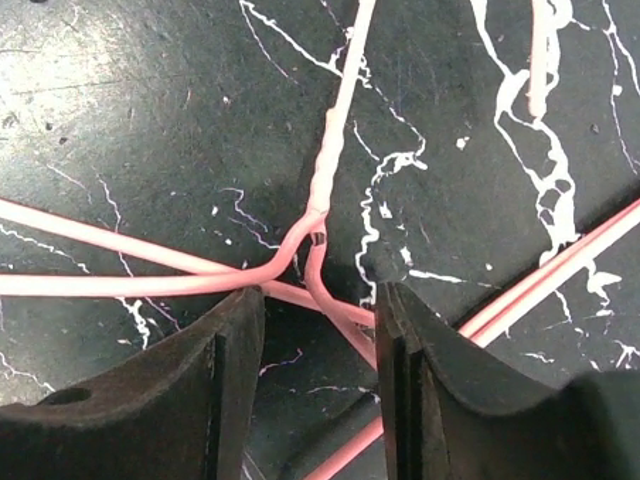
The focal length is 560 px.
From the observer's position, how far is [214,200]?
0.151 metres

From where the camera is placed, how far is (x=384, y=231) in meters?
0.163

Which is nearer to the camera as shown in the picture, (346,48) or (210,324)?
(210,324)

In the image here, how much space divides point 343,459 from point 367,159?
0.088 metres

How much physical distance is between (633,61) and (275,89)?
0.122 meters

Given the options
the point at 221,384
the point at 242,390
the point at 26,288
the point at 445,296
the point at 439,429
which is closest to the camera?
the point at 439,429

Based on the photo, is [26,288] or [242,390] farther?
[26,288]

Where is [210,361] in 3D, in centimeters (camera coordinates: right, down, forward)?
(-1.8, 2.0, 9.3)

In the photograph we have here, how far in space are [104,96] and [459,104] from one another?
100 millimetres

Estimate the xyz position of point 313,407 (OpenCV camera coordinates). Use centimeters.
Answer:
(-0.2, 4.8, 16.2)

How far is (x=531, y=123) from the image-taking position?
0.172 metres

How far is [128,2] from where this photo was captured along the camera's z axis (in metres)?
0.142

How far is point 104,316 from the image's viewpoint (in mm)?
146

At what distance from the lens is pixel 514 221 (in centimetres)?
17.3

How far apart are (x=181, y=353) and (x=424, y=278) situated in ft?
0.302

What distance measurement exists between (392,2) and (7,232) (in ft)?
0.392

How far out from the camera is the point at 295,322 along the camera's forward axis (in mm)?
159

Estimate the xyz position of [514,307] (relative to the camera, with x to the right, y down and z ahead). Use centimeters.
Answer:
(6.1, 2.1, 17.2)

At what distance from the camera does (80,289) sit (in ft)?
0.473

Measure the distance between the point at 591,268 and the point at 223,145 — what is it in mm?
126

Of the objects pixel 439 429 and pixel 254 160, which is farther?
pixel 254 160

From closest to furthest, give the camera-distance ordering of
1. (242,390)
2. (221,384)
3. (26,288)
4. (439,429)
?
(439,429)
(221,384)
(242,390)
(26,288)

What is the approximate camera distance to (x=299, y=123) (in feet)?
0.507
